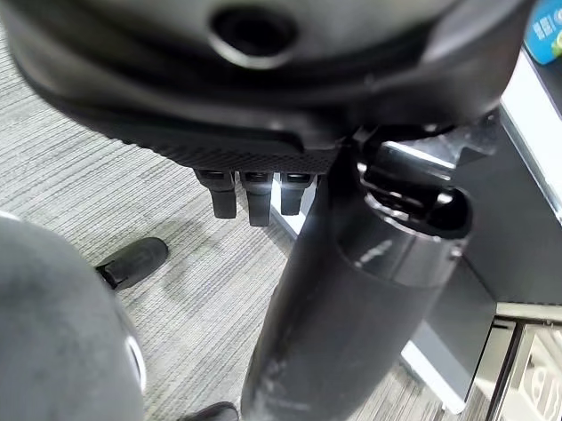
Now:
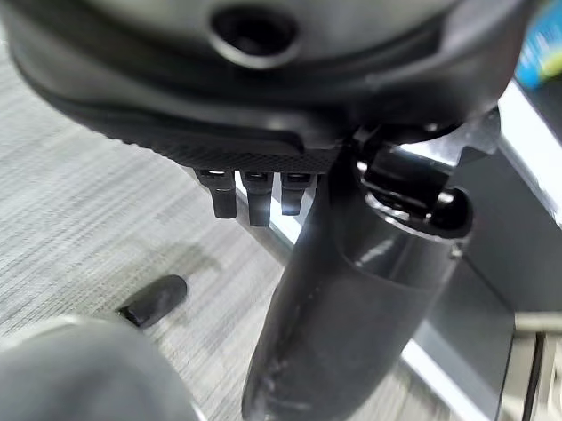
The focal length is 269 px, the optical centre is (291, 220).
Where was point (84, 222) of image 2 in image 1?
[63, 174]
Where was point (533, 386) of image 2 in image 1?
[506, 372]
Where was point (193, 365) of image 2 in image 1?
[171, 326]
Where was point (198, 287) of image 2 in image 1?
[180, 251]
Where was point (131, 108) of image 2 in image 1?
on the gripper
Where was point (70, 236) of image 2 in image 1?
[48, 188]
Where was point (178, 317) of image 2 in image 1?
[157, 279]
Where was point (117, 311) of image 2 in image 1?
[95, 269]
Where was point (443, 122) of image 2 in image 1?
on the gripper
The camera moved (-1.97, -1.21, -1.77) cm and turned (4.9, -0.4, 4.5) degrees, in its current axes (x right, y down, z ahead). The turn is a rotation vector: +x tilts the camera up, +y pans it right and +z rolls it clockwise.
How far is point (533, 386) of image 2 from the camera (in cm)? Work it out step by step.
Match in image 1: (506, 372)
Lens distortion: small
Corrected for the turn = (506, 372) rotated by (-4.9, 0.4, -4.5) degrees = (533, 386)
Parallax in x = 533 - 533 = 0 px, too small to triangulate
Estimated depth ~ 61.9 cm
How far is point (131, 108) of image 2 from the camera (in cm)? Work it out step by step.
Match in image 1: it moves with the camera, so can't triangulate
Estimated depth ~ 5.0 cm
